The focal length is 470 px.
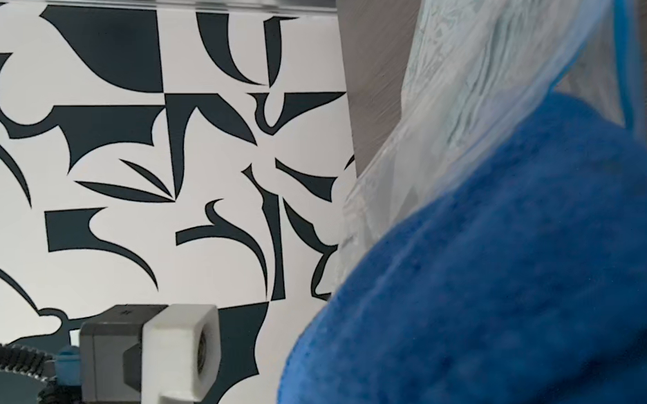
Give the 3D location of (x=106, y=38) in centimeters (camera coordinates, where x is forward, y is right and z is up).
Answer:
(74.7, -33.1, 23.4)

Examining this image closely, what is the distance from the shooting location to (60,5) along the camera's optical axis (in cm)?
73.6

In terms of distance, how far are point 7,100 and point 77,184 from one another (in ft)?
0.470

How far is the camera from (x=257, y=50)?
0.807 metres

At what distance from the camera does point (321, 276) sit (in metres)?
0.793

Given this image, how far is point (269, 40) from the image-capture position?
2.670ft

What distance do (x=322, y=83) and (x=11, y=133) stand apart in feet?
1.551

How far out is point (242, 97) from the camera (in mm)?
792

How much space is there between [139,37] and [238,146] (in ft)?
0.707

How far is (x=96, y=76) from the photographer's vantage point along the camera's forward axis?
0.738 m

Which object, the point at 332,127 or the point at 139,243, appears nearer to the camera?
the point at 139,243

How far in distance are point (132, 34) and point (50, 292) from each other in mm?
382

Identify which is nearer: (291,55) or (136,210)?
(136,210)

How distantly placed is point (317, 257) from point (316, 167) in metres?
0.145

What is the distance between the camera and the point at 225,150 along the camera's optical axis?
77.5 centimetres

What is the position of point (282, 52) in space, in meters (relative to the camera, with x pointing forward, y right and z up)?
(0.818, -0.069, 0.240)

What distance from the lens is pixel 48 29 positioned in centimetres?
72.9

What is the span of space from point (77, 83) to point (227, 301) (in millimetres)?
380

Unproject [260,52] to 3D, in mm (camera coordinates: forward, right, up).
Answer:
(808, -104, 236)

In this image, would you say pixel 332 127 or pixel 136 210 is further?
pixel 332 127

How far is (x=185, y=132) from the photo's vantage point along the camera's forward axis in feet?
2.501
